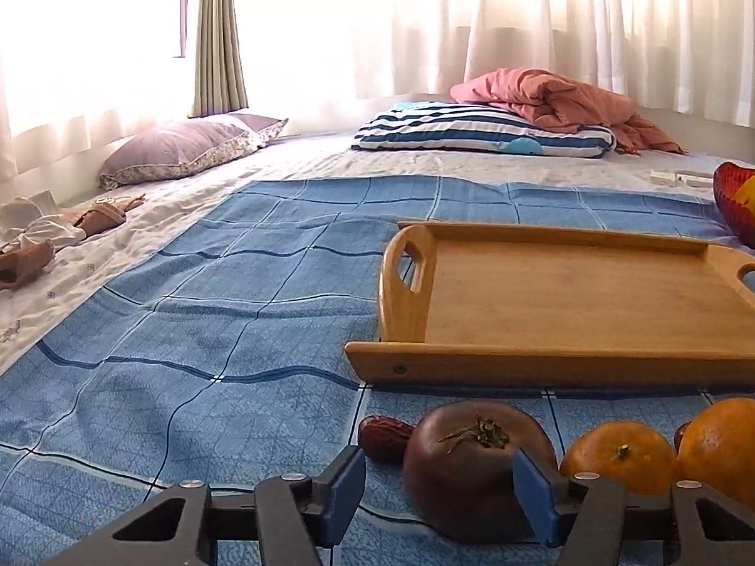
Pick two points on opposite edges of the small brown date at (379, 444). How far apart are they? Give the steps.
Real size ~ 2.2 cm
Endpoints: (374, 461), (389, 416)
Size in pixels = sqrt((389 - 374)**2 + (461 - 416)**2) = 47 px
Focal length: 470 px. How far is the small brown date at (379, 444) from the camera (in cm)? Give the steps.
Distance = focal length * real size / size in pixels = 470 * 2.2 / 47 = 22.0 cm
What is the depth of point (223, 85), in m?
1.366
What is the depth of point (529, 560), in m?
0.166
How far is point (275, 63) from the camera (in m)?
1.463
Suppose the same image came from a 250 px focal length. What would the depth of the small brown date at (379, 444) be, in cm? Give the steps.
Distance = focal length * real size / size in pixels = 250 * 2.2 / 47 = 11.7 cm
